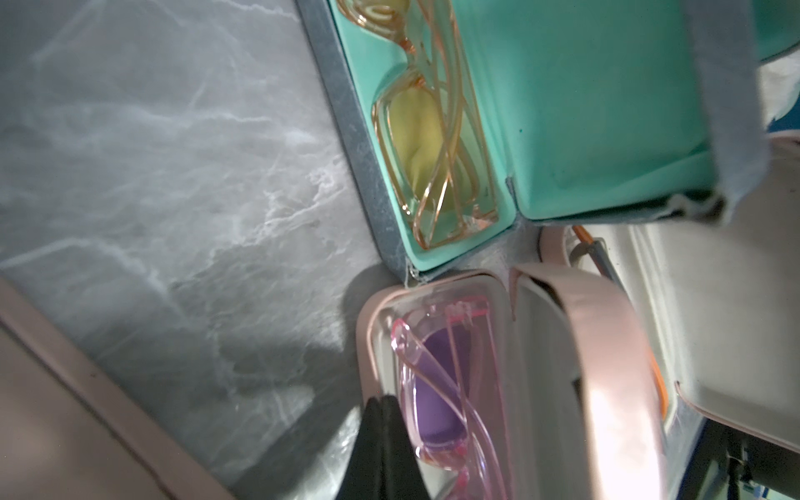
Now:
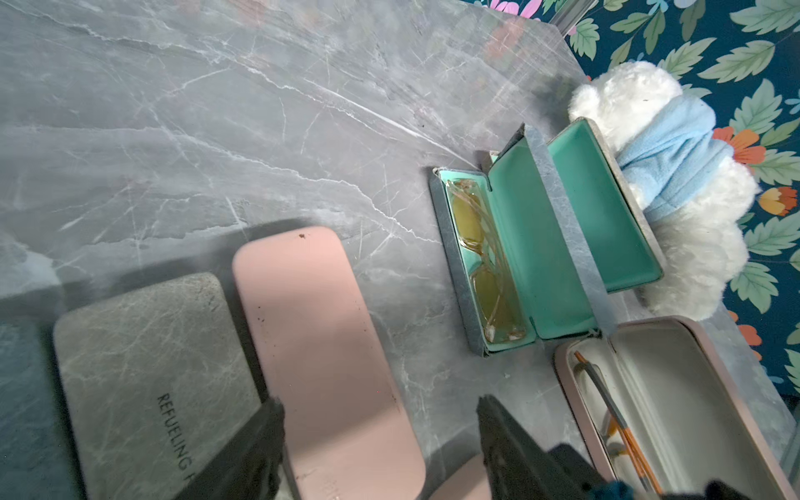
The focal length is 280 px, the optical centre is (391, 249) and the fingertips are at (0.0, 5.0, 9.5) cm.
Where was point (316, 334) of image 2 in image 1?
out of view
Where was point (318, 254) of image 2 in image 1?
out of view
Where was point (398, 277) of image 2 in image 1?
[166, 127]
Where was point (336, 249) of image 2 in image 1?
out of view
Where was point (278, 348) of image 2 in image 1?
out of view
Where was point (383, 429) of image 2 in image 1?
out of view
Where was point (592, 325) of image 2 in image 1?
[685, 181]
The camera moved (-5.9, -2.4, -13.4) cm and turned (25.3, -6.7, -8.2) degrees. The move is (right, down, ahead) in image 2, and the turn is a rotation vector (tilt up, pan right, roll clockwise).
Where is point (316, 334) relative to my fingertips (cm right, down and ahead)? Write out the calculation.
In image 1: out of view, so can't triangulate
Depth by eye ≈ 16.2 cm
Right of the camera ≈ -4.3 cm
Down from the camera ≈ 4.6 cm
From the fingertips = (right, down, depth) − fingertips = (-4.3, 4.6, 16.2) − (0.0, 5.0, 9.5) = (-4.3, -0.4, 6.7) cm
Between the fingers? no
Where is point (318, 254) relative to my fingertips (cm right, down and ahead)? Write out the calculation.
In image 1: out of view, so can't triangulate
Depth by eye ≈ 18.0 cm
Right of the camera = (x − centre x) × depth ÷ focal length = (318 − 391) × 18.0 ÷ 280 = -4.7 cm
Down from the camera = (y − centre y) × depth ÷ focal length = (254 − 249) × 18.0 ÷ 280 = 0.3 cm
From the fingertips = (right, down, depth) − fingertips = (-4.7, 0.3, 18.0) − (0.0, 5.0, 9.5) = (-4.7, -4.7, 8.5) cm
Between the fingers? no
